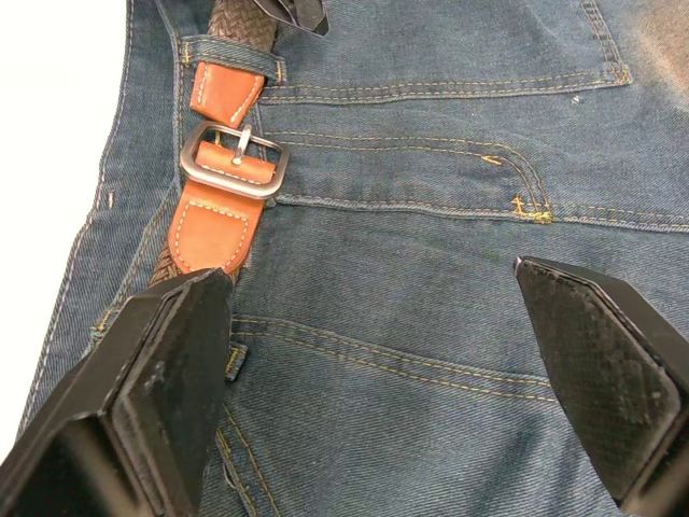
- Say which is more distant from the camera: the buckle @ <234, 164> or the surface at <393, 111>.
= surface at <393, 111>
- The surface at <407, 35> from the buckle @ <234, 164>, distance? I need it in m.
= 0.122
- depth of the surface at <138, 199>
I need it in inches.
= 6.5
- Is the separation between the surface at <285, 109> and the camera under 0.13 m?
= no
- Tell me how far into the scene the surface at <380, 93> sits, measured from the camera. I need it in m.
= 0.200
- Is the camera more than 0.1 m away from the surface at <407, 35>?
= yes
